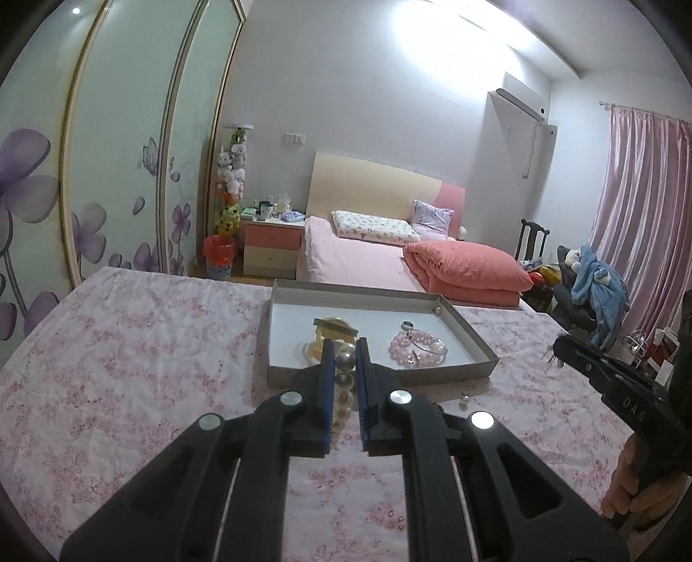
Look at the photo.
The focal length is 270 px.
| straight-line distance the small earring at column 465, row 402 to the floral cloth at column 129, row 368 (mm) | 421 |
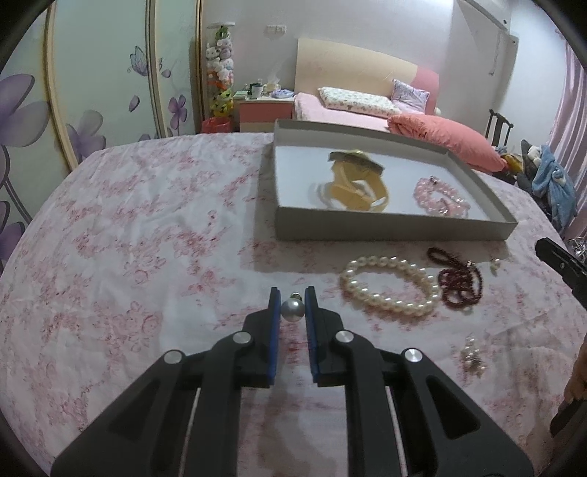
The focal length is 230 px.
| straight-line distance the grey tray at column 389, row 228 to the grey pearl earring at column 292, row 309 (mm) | 110 |
